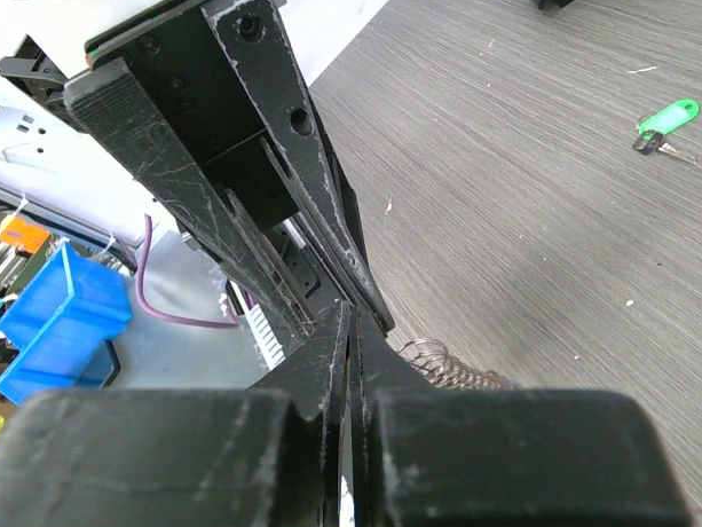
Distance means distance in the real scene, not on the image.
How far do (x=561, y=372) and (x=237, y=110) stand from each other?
0.334 m

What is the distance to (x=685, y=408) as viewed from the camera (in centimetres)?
31.7

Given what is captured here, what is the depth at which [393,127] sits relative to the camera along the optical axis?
1.946ft

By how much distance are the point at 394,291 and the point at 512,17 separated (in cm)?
37.4

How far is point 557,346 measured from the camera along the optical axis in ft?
1.248

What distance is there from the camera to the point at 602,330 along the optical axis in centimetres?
36.5

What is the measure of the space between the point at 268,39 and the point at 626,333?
35.1 centimetres

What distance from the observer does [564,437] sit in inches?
1.27

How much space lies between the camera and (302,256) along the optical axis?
57.7 centimetres

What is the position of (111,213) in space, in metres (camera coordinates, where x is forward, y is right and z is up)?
(0.793, -0.423, 0.088)

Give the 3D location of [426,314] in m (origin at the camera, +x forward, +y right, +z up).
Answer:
(0.462, 0.078, -0.052)

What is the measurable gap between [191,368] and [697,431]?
56.9 centimetres

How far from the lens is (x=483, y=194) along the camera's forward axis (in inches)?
18.82

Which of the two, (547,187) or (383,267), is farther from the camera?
(383,267)

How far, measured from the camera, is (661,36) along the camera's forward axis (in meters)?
0.433

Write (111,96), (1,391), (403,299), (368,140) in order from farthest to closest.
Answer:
(1,391), (368,140), (403,299), (111,96)

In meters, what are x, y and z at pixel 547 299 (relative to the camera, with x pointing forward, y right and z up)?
(0.399, 0.177, -0.032)

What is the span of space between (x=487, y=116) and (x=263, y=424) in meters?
0.536

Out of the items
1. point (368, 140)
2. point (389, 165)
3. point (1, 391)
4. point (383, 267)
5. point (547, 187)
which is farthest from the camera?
point (1, 391)

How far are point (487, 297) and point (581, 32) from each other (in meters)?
0.317

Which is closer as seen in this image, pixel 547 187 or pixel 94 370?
pixel 547 187

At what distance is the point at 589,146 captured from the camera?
431 mm

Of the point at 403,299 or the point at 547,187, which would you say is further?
the point at 403,299
